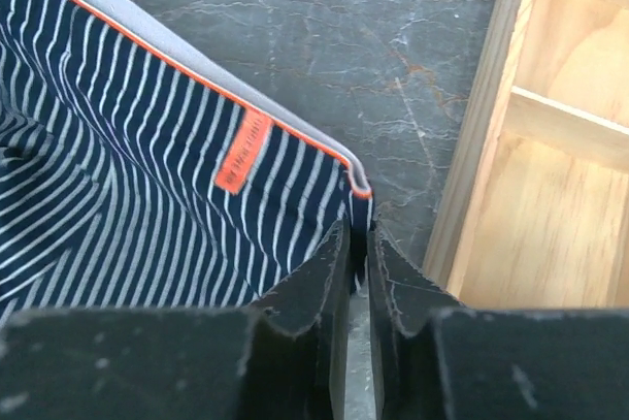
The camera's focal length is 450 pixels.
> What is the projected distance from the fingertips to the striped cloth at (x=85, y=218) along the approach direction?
About 4.3 cm
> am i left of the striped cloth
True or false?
False
